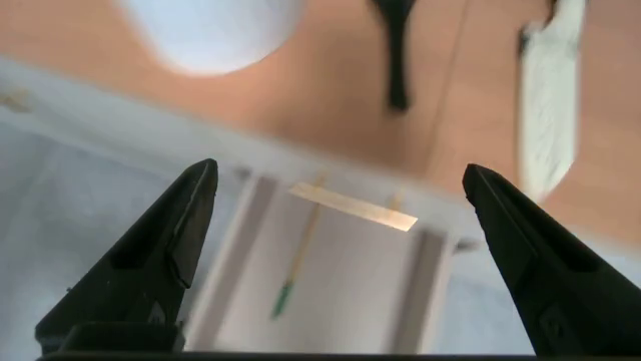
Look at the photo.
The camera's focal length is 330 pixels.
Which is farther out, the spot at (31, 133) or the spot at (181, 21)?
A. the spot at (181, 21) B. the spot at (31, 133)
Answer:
B.
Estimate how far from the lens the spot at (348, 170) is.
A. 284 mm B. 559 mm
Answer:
A.
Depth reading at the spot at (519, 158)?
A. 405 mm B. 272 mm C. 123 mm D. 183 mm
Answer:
B.
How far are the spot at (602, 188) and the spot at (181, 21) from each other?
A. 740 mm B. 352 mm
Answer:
B.
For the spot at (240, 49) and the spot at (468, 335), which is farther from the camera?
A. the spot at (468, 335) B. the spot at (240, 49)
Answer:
A.
